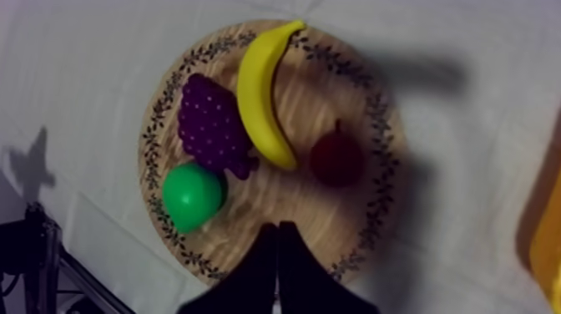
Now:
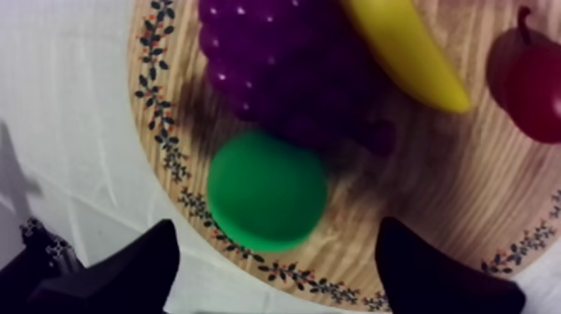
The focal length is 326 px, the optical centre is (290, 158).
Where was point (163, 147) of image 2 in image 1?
[148, 168]
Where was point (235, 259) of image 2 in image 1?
[169, 245]
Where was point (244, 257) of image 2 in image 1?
[174, 245]
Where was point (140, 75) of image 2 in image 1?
[148, 126]
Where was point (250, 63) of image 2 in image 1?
[195, 128]
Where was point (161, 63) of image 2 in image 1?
[160, 123]
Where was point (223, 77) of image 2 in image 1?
[183, 132]
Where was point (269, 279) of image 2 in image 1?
[185, 263]
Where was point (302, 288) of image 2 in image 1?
[203, 273]
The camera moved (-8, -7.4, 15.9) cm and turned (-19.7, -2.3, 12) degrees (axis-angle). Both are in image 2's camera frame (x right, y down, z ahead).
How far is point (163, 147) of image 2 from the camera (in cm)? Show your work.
In image 1: (148, 168)
Lens distortion: too large to triangulate
Estimated depth ≈ 21.2 cm
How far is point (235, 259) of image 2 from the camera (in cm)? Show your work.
In image 1: (169, 245)
Lens distortion: too large to triangulate
Estimated depth ≈ 23.6 cm
